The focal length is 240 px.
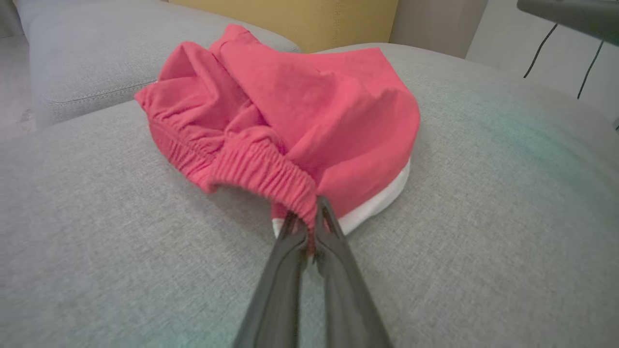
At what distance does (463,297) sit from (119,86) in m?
0.516

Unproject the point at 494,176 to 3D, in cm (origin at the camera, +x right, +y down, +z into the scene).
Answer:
(14.2, -0.7, 17.8)

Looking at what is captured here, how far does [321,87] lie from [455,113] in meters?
0.172

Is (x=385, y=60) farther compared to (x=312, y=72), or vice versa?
(x=385, y=60)

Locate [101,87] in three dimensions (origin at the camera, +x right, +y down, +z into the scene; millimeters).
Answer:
(-334, -157, 365)

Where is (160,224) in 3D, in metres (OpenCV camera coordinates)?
(-0.078, 0.021, 0.123)

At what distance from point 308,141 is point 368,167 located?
0.126ft

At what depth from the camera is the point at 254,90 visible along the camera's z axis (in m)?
0.136

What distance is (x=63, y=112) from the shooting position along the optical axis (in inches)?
13.59

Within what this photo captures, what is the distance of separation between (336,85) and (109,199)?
0.496 feet

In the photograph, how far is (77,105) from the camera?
0.348 m

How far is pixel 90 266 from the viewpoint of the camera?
10.5 centimetres

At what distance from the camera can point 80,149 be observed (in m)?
0.172

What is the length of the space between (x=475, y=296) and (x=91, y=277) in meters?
0.181

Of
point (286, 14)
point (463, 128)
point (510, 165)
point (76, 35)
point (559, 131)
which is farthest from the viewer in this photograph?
point (286, 14)

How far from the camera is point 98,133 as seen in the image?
7.46 inches

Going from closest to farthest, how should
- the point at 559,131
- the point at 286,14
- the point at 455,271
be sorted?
the point at 455,271 → the point at 559,131 → the point at 286,14

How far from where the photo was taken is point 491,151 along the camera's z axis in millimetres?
202

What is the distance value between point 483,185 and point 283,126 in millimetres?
149

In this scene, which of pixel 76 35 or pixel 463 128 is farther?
pixel 76 35

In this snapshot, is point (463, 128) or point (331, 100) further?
point (463, 128)

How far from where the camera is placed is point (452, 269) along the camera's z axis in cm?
12.2

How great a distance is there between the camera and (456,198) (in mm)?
156
